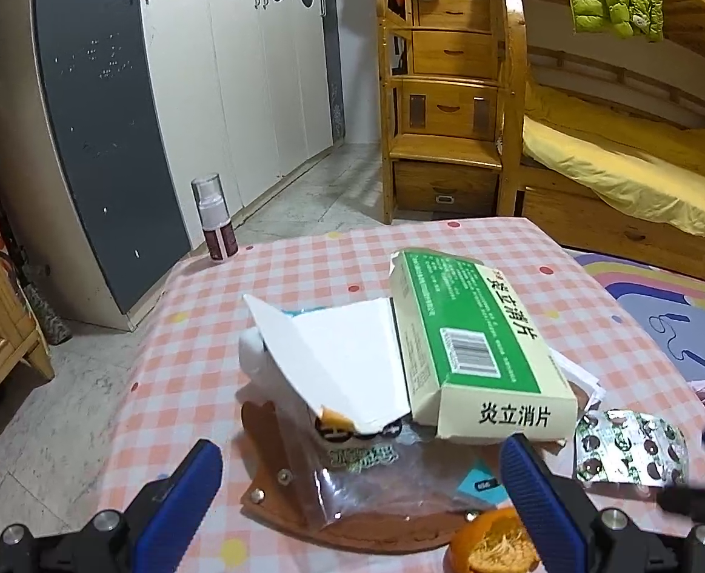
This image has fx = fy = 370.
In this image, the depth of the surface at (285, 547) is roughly 0.147 metres.
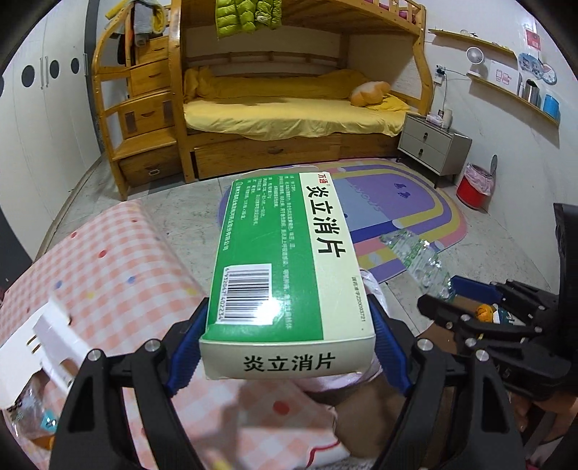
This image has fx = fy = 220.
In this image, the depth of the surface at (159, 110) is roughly 1.062 metres.
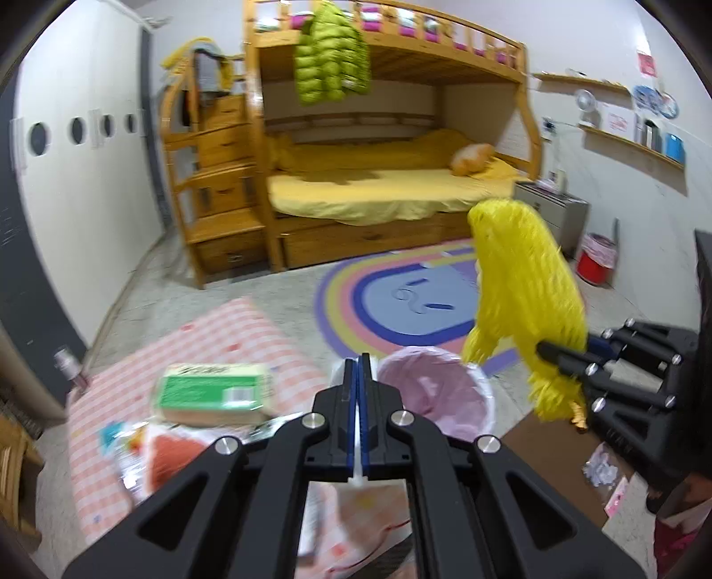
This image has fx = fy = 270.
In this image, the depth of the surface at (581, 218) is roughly 1.279 metres.
